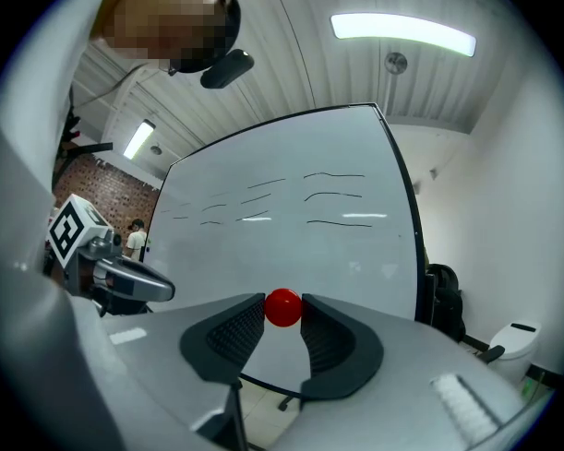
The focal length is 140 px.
Prompt: Based on this photo, what's the distance between point x=237, y=173 and point x=263, y=221 in centimetres?
Response: 20 centimetres

Prompt: which of the small red round magnet near x=282, y=307 and the whiteboard near x=290, y=237 does the camera see from farther away
Response: The whiteboard

Prompt: Report the point-to-point distance between the whiteboard near x=290, y=237 and the small red round magnet near x=282, y=307. Give it in centimetres.
Response: 20 centimetres

Prompt: Need depth of point x=272, y=249 from the camera. Give it in centimetres.
Response: 30 centimetres

Prompt: I'm wondering how far point x=278, y=341 is from point x=272, y=249. Give it in centimetres.
Response: 20 centimetres

Prompt: Depth reading at point x=263, y=221 in centimetres?
Response: 33 centimetres

